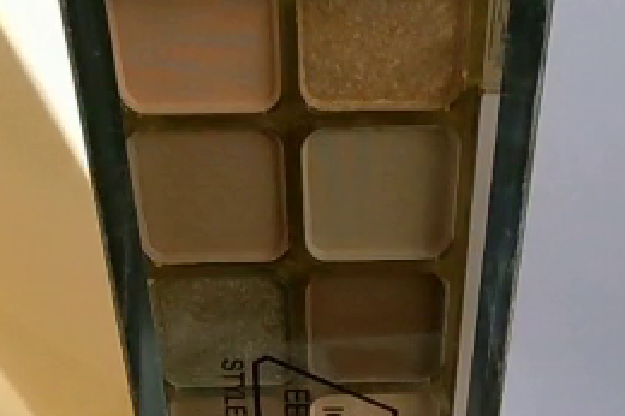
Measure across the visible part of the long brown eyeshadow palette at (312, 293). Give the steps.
Real size ≈ 5.0 cm
Edges: (116, 293), (510, 293)
Size in pixels = 510 - 116 = 394 px
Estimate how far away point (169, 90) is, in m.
0.104
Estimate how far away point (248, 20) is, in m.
0.100
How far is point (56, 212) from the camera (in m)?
0.206
